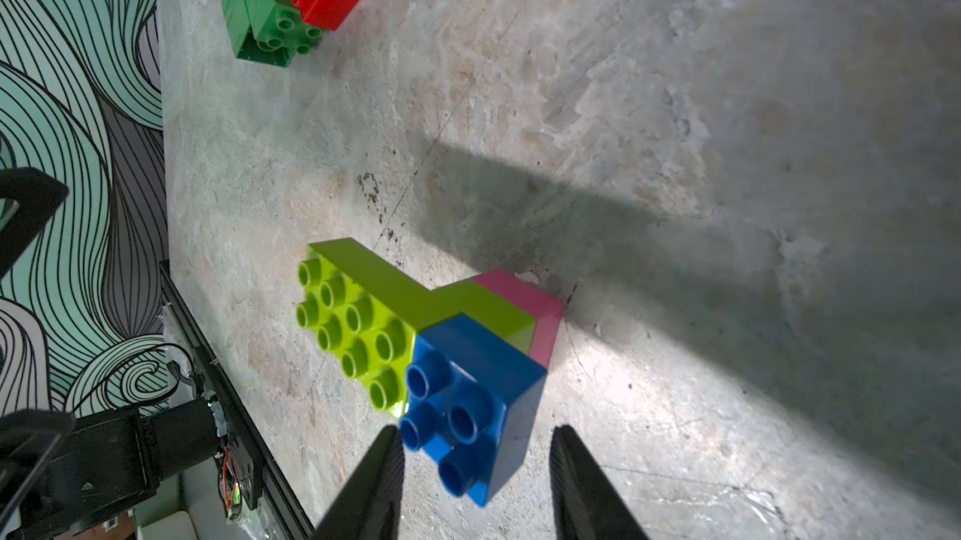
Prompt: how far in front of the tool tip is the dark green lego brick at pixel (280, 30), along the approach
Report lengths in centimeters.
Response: 16.8 cm

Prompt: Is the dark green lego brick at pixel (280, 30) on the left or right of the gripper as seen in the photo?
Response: left

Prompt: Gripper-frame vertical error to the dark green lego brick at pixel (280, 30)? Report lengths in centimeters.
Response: up: 8.8 cm

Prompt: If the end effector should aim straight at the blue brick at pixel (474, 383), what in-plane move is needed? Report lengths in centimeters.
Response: right: 0.1 cm and up: 2.1 cm

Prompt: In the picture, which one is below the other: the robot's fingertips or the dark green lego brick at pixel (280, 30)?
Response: the robot's fingertips

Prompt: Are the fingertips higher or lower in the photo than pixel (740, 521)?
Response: higher

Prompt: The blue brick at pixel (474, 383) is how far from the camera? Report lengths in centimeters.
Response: 8.6 cm

